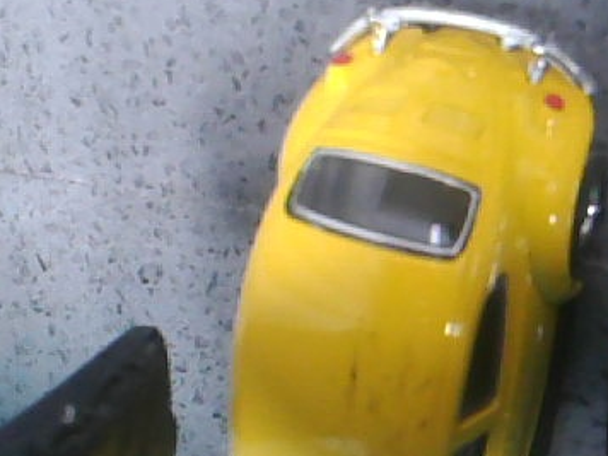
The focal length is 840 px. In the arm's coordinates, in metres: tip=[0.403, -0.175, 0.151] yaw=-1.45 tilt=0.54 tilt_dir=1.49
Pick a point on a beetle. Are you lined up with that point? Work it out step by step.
Beetle: pixel (381, 327)
Going straight down, the gripper lands at: (379, 427)
Error right in the picture ≈ 0.003 m
Error up in the picture ≈ 0.018 m
Picture right, in the arm's axes = (cos(yaw), sin(yaw)) = (cos(-1.45), sin(-1.45)) = (0.121, -0.993)
Picture up, in the arm's axes = (-sin(yaw), cos(yaw)) = (0.993, 0.121)
Move = error right × picture right + error up × picture up = 0.003 × (0.121, -0.993) + 0.018 × (0.993, 0.121) = (0.018, -0.001) m
Goal = tip + move = (0.403, -0.175) + (0.018, -0.001) = (0.421, -0.176) m
Distance to move = √(0.018² + (-0.001)²) = 0.018 m
Lined up (within 0.02 m)? 0.018 < 0.02, so yes
